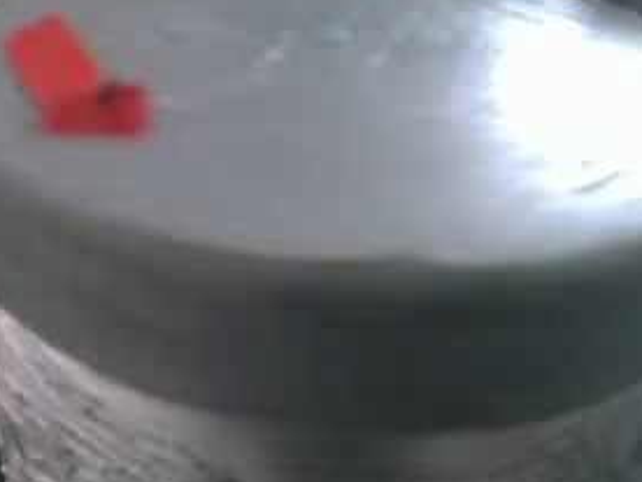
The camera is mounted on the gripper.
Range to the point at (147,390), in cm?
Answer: 5.3 cm
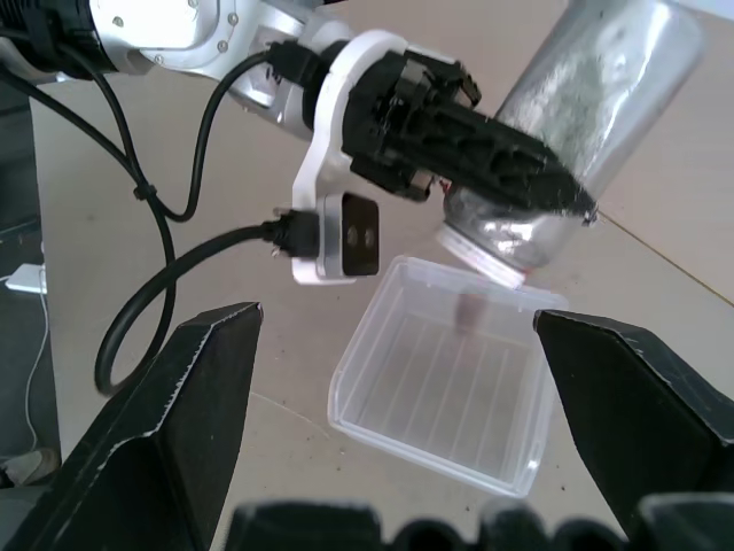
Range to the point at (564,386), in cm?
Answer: 9.2 cm
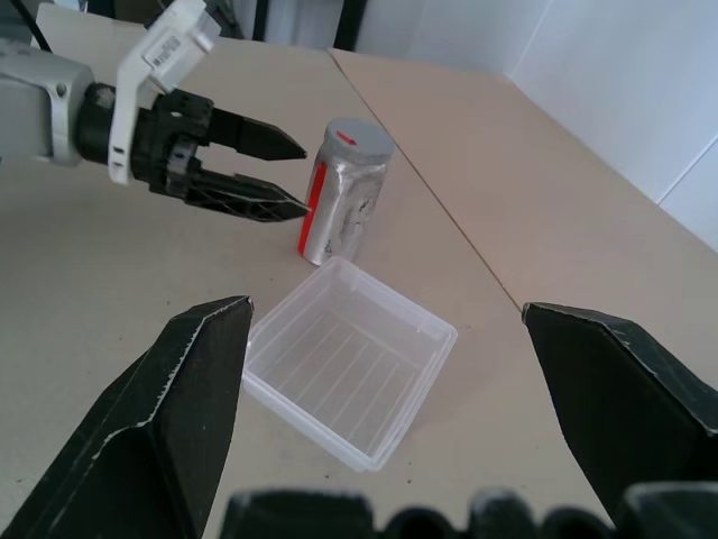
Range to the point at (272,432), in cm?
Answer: 26.2 cm
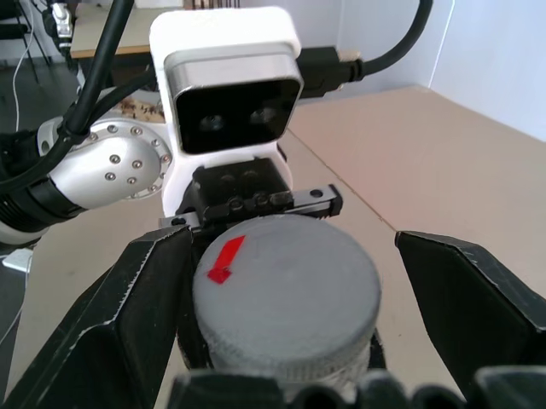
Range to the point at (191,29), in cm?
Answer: 10.1 cm
